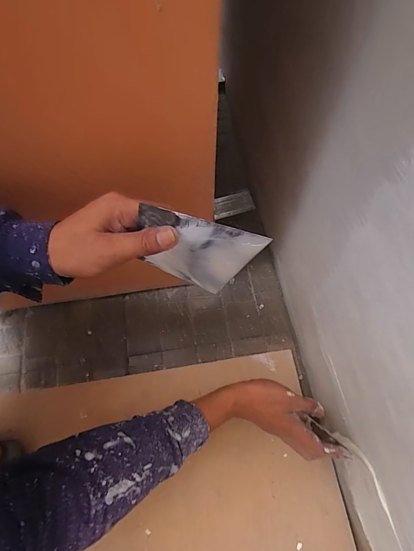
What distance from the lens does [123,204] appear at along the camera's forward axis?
258 millimetres

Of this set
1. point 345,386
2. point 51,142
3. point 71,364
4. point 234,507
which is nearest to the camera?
point 345,386

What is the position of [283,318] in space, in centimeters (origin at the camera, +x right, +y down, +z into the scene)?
(13.7, 7.8, 56.6)

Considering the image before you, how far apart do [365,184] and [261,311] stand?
324mm

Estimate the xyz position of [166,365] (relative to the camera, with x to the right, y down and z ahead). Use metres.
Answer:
(-0.069, 0.154, 0.533)

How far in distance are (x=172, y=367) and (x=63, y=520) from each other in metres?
0.271

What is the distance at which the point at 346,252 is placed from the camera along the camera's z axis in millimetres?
340

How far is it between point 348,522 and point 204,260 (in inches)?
16.54

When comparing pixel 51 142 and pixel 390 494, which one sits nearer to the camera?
pixel 390 494

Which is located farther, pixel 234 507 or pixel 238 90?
pixel 238 90

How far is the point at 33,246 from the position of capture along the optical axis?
267 millimetres

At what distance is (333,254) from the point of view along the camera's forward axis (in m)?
0.373

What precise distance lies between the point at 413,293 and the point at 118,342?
453 millimetres

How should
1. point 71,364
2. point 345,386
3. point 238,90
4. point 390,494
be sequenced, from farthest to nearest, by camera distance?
point 238,90
point 71,364
point 345,386
point 390,494

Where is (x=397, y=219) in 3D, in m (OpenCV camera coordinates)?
(0.150, -0.044, 0.254)

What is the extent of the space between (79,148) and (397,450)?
4.166 feet

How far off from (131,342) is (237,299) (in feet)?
0.676

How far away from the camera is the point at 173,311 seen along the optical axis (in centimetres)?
57.7

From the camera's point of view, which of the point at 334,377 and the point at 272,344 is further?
the point at 272,344

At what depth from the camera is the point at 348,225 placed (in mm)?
328

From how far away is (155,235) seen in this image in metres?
0.263

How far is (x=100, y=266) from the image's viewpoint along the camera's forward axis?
26.4cm

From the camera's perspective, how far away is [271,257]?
60.9 cm
